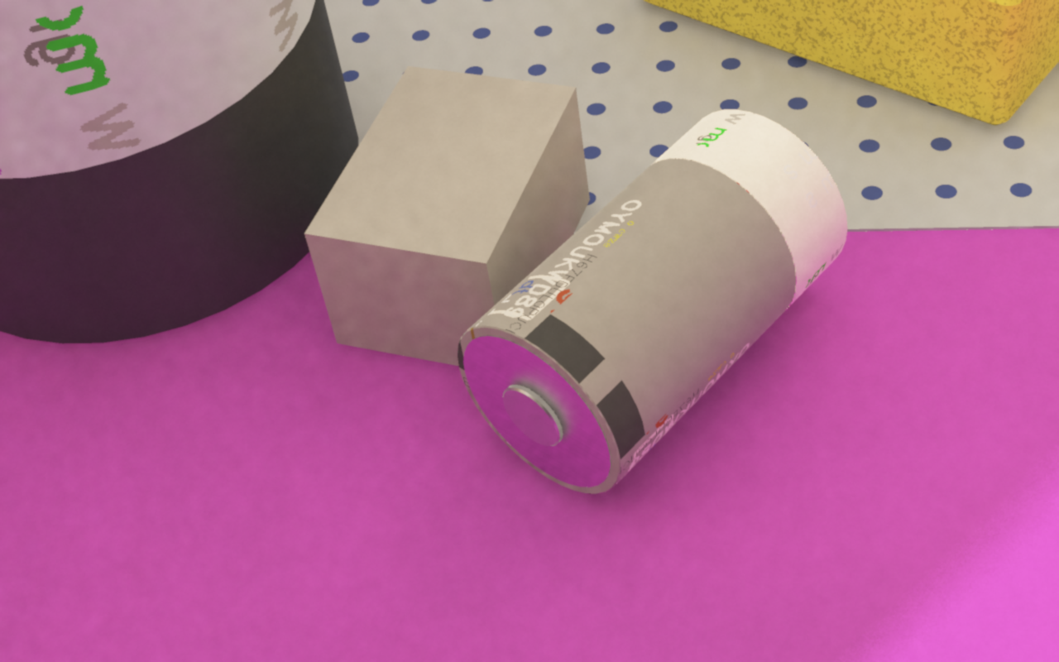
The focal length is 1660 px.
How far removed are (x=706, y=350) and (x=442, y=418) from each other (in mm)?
50

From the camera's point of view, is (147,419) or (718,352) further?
(147,419)

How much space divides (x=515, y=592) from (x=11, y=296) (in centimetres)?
10.9

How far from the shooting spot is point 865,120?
1.044 feet

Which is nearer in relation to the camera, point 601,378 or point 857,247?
point 601,378

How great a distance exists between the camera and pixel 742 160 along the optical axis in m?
0.265

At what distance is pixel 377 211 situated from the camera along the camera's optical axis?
0.276 meters

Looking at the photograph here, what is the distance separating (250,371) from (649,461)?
7.4 cm

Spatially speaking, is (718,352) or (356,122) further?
(356,122)

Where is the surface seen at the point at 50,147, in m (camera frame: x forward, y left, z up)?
(0.268, 0.077, 0.030)

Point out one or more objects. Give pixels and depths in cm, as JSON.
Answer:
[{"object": "block", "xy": [447, 208], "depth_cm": 27.4}]

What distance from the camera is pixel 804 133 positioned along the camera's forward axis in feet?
1.042

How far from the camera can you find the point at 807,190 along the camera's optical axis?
0.266 meters

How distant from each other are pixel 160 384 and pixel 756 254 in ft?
0.355

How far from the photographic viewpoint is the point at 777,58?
0.334 m

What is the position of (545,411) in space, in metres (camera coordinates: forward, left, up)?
(0.250, -0.002, -0.012)

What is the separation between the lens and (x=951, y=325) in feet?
0.920

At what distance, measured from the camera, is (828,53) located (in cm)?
32.5
